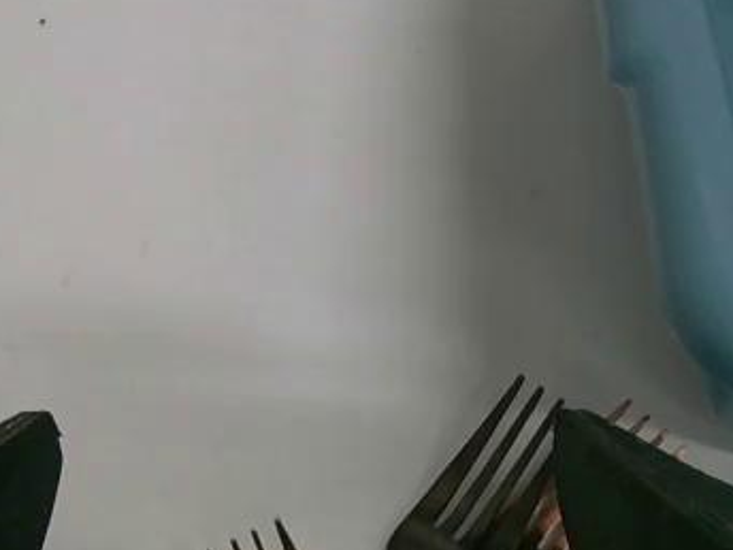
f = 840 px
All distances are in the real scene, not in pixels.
The distance from point <653, 425> to point <601, 84> is 137 millimeters.
Of point <601, 84> and point <653, 425>, the one sitting further away is point <601, 84>.
Between point <252, 79> and point <665, 493>, the one that lies farther from the camera is point <252, 79>.
Looking at point <682, 510> and point <71, 286>, the one further back is point <71, 286>.
The z-distance from the camera to point <704, 239> is 153 millimeters.
The direct distance between point <252, 79> and point <71, 286> works out to 105 millimeters.
From point <704, 239> to point <682, 510> it is 71 millimeters.
